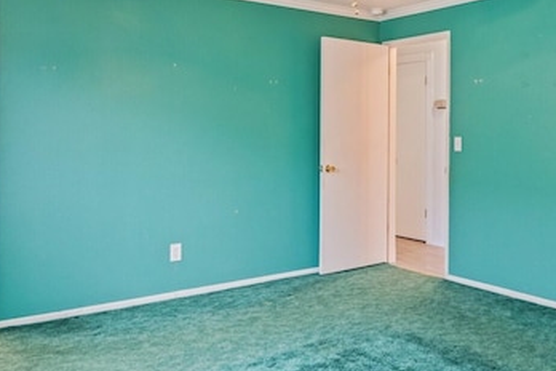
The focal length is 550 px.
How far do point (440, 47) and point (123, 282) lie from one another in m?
3.84

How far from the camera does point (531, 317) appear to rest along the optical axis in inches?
138

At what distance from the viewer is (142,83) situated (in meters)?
4.06

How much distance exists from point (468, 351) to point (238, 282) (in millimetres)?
2037

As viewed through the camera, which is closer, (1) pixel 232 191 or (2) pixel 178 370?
(2) pixel 178 370

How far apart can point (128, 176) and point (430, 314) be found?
2300 mm

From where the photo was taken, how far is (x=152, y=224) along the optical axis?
4204mm

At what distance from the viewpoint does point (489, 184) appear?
13.4ft

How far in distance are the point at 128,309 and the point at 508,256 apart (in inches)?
108

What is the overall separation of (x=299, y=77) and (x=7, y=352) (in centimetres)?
277

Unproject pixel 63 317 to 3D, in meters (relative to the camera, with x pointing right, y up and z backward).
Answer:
(-1.37, -0.84, -3.95)

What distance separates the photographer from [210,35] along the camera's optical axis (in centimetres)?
426

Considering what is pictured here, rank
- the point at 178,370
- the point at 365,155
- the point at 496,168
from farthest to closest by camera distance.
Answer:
the point at 365,155
the point at 496,168
the point at 178,370

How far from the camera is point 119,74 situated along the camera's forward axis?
399 cm

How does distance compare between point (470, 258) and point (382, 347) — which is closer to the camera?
point (382, 347)

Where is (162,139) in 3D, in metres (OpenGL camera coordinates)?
(-0.82, 0.34, -4.17)

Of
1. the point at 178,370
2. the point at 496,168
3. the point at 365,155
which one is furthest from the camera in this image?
the point at 365,155

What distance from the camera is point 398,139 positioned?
630 centimetres

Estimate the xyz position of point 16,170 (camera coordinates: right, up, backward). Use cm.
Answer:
(-161, 11, -377)

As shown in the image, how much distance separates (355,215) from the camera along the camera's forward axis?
490 centimetres

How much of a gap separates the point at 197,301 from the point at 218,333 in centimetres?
72

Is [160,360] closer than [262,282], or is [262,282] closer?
[160,360]

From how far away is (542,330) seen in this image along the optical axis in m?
3.27
